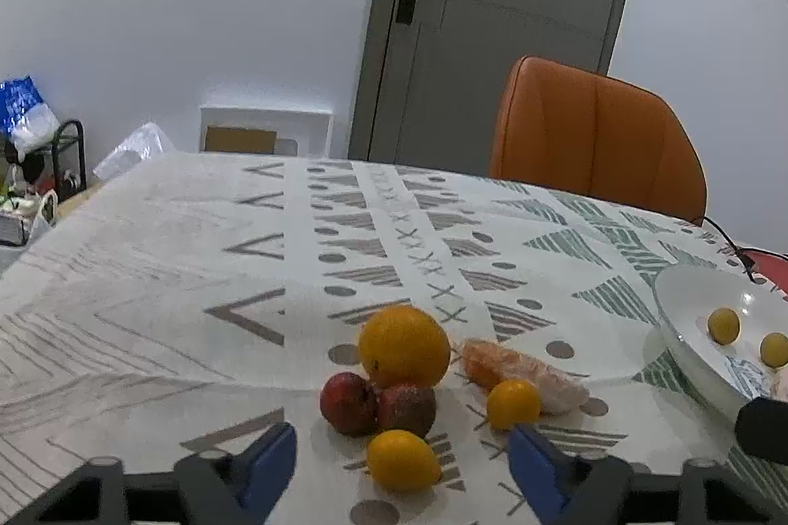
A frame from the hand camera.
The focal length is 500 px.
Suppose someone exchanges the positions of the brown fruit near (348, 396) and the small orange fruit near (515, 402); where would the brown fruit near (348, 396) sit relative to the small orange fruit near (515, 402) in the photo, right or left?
right
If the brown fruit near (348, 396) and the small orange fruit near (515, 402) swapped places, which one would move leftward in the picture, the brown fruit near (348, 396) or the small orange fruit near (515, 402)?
the small orange fruit
